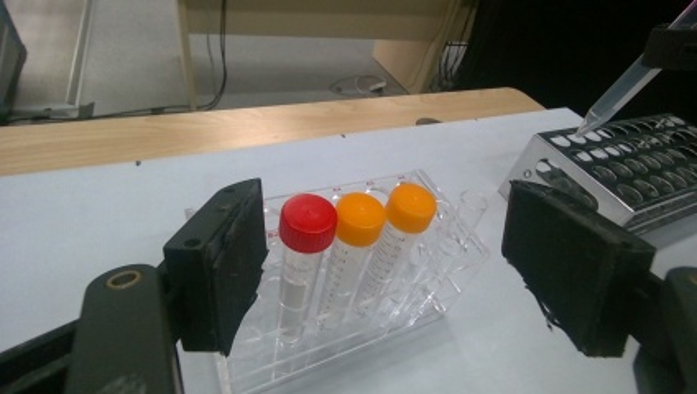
<question>how far the metal rack @ 632,164 from the surface at 109,146</question>
<answer>The vector from the metal rack @ 632,164 to the surface at 109,146 has a length of 48.5 centimeters.</answer>
<question>Along the viewing direction, how far away is the metal rack @ 632,164?</question>
<answer>Along the camera's viewing axis, the metal rack @ 632,164 is 31.5 centimeters out.</answer>
<question>The surface at 354,41 — depth?</question>
<answer>From where the picture was taken, the surface at 354,41 is about 250.6 centimeters away.</answer>
<question>camera to the surface at 109,146 distance pls</question>
<answer>The camera is separated from the surface at 109,146 by 34.3 centimeters.</answer>
<question>Where along the depth axis is the surface at 490,278, counting from the camera?</question>
<answer>The surface at 490,278 is at a depth of 28.7 centimeters.</answer>
<question>Depth reading at the surface at 502,334?</question>
<answer>Measured from the camera, the surface at 502,334 is 25.2 centimeters away.</answer>
